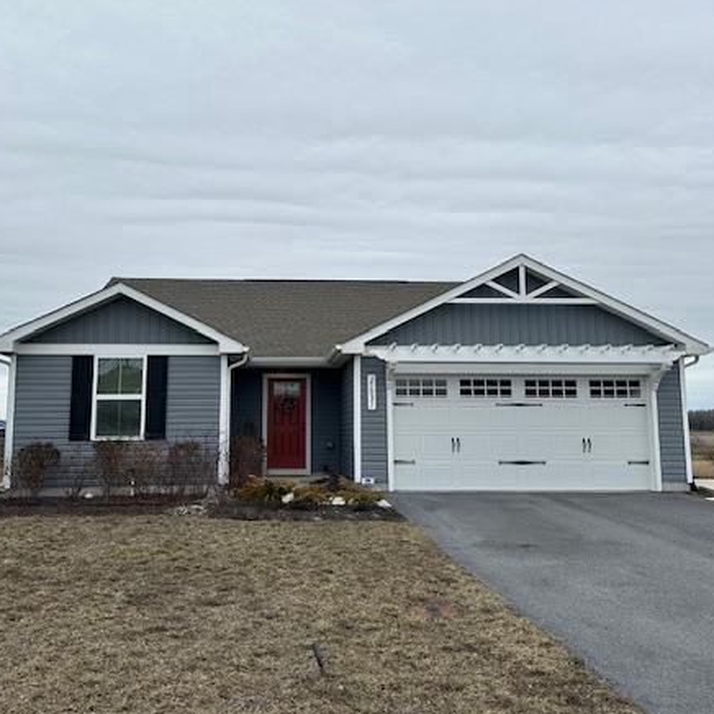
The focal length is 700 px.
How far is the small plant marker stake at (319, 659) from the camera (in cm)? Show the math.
Edges: (314, 642), (323, 675)
True span: about 22.2 cm
Apparent span = sqrt((323 - 314)^2 + (675 - 642)^2) = 34 px
Distance = focal length * true span / apparent span = 700 * 22.2 / 34 = 457.1 cm
